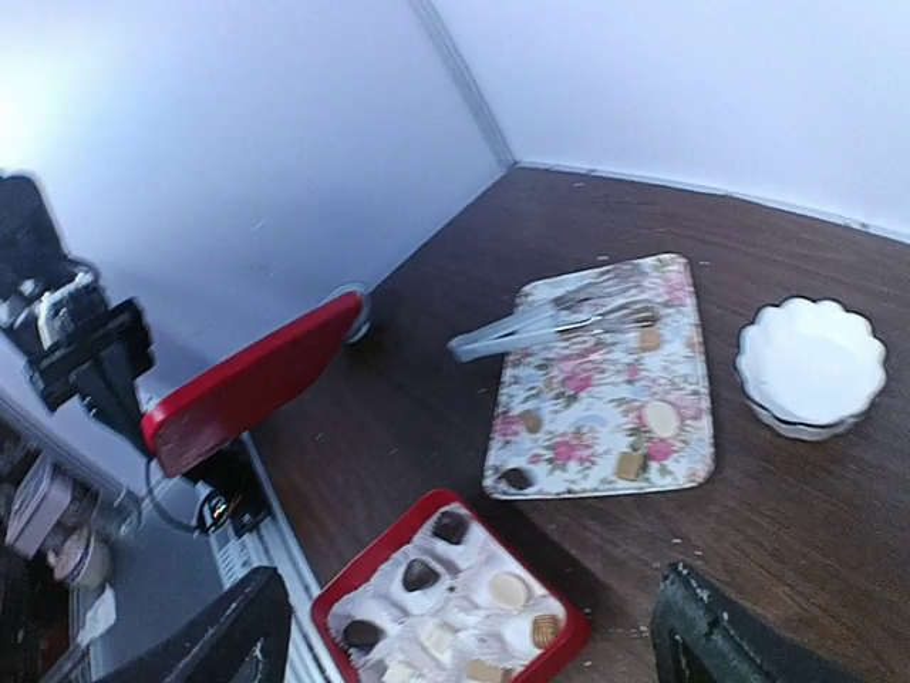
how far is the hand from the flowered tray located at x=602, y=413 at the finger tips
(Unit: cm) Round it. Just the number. 39
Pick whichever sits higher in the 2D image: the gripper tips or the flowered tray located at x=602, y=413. the flowered tray located at x=602, y=413
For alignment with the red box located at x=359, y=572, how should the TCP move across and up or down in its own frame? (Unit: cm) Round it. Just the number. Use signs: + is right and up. [-10, -28]
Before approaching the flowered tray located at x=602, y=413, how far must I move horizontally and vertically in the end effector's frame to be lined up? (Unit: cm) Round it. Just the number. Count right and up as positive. [13, -16]
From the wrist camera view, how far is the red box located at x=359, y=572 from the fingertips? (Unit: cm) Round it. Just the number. 37
